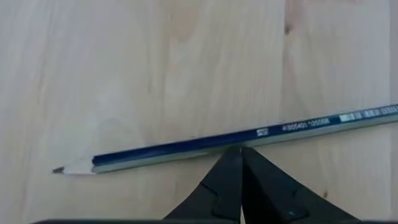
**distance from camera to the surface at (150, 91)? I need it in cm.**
11.7 centimetres.

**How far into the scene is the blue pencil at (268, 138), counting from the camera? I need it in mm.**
111 millimetres.

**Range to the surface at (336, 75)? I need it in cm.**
12.1 centimetres.

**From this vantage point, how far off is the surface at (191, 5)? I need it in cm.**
12.3 centimetres.

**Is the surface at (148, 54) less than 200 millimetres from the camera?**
Yes.

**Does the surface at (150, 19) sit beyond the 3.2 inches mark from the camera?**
Yes.

